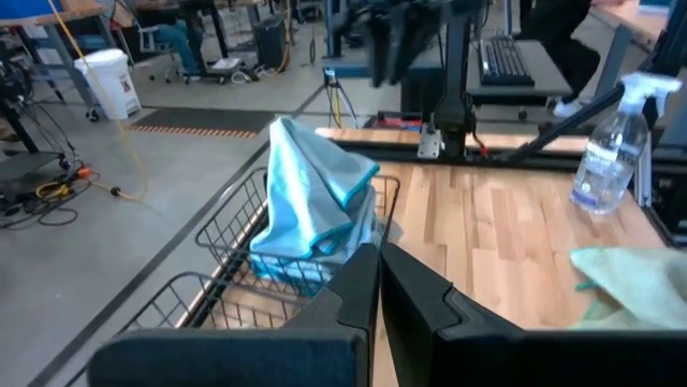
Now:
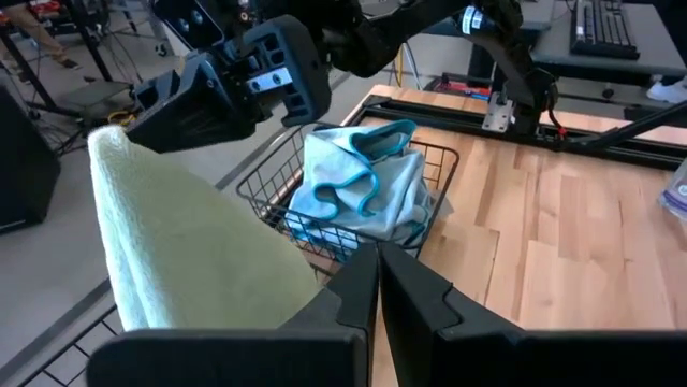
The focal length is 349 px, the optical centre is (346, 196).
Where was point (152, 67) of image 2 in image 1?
[84, 133]
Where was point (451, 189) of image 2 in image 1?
[397, 214]
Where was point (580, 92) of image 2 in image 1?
[500, 117]
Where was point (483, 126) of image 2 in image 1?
[418, 154]
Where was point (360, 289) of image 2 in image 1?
on the gripper
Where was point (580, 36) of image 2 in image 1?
[486, 70]
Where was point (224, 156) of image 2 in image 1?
[174, 216]
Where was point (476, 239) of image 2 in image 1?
[427, 254]
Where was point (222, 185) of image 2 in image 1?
[174, 244]
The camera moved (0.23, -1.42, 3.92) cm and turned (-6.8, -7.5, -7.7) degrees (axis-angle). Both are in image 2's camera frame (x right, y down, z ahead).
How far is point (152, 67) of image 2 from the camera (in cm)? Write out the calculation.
Match in image 1: (84, 133)
Lens distortion: small
Without the rotation = (84, 133) rotated by (6.8, 7.5, 7.7) degrees = (155, 66)
Shift in x = 155 − 152 = 3 px, too small to triangulate
Depth ≈ 351.8 cm
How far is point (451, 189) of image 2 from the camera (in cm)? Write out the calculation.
Match in image 1: (397, 214)
Lens distortion: small
Without the rotation = (397, 214) rotated by (6.8, 7.5, 7.7) degrees = (445, 183)
Shift in x = 445 − 451 = -6 px, too small to triangulate
Depth ≈ 66.3 cm
